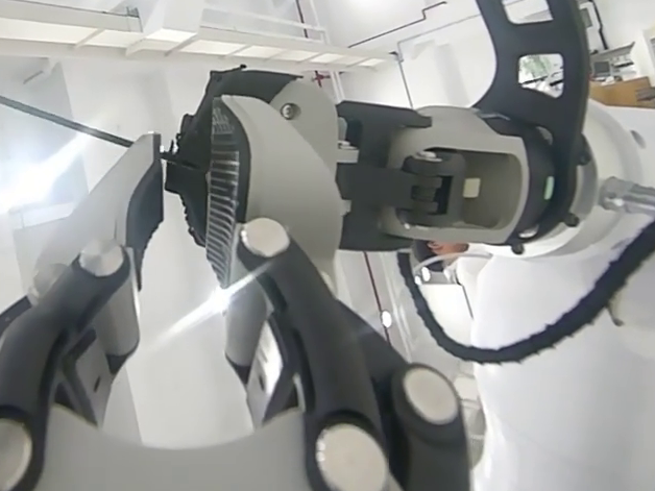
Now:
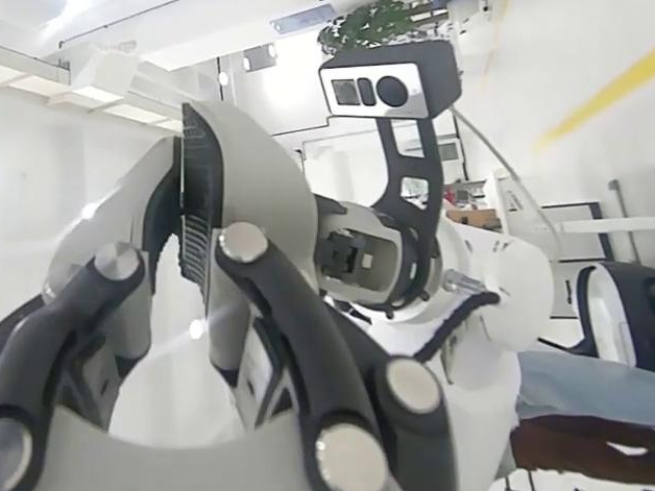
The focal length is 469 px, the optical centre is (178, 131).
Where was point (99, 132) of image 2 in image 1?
[181, 73]
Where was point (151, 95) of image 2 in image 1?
[225, 25]
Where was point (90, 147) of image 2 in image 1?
[174, 89]
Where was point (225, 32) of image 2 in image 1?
out of view
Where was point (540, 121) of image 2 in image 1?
out of view
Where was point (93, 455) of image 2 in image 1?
on the gripper
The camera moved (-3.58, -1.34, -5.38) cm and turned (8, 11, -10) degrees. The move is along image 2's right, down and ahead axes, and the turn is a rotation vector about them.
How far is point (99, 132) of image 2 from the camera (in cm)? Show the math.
Same point in image 1: (181, 73)
Lens distortion: small
Corrected for the turn = (181, 73) rotated by (-8, -11, 10) degrees = (95, 132)
Shift in x = 95 - 99 = -4 px, too small to triangulate
Depth by eye ≈ 624.8 cm
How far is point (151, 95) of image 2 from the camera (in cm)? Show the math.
Same point in image 1: (225, 25)
Lens distortion: small
Corrected for the turn = (225, 25) rotated by (-8, -11, 10) degrees = (147, 94)
Shift in x = 147 - 151 = -4 px, too small to triangulate
Depth by eye ≈ 654.6 cm
